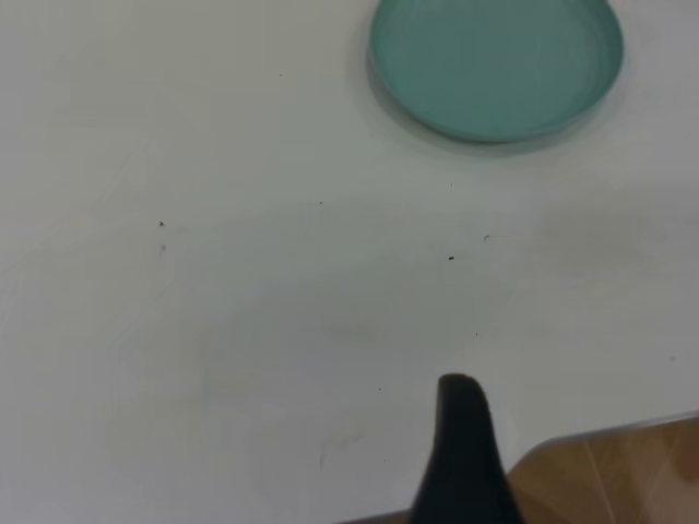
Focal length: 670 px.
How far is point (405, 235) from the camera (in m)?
0.487
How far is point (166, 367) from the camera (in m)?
0.450
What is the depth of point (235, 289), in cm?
47.4
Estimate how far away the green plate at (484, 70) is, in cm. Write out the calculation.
Real size ≈ 18.9 cm
Opposite edges: (377, 70), (618, 70)
Apparent size = 618 - 377 = 241 px
Depth = focal length × real size / apparent size = 670 × 18.9 / 241 = 52.5 cm
